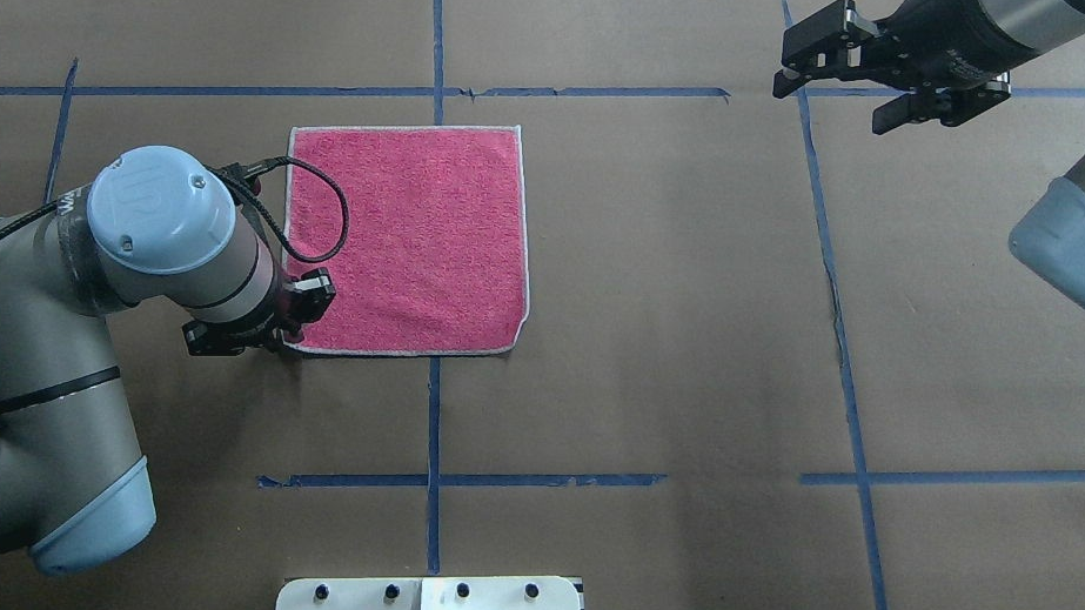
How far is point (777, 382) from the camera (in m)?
0.790
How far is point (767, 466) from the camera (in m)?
0.763
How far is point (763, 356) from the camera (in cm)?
79.5
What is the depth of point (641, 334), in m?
0.807
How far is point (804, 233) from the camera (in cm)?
84.3
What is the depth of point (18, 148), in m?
0.866
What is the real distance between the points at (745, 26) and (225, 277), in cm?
66.4
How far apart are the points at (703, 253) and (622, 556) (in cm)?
30.0
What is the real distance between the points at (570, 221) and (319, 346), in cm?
28.2
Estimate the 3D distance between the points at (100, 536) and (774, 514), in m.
0.572
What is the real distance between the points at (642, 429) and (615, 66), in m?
0.385
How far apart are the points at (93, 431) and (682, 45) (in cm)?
70.9
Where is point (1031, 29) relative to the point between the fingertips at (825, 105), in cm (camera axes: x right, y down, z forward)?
3.1, -2.3, -19.1
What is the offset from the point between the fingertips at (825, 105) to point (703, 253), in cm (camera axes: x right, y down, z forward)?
-4.5, 13.2, 17.6
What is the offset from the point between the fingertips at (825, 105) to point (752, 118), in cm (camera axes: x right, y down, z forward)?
2.6, -1.0, 23.4
